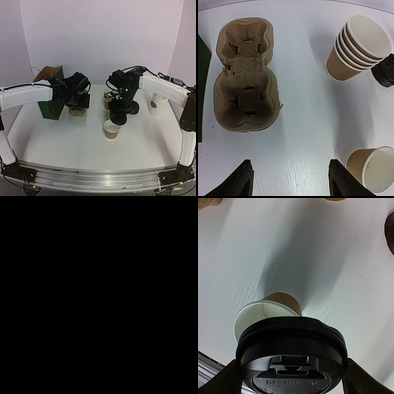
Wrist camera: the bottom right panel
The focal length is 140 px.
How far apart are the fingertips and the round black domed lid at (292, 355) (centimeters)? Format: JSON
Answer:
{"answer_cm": 3.0}
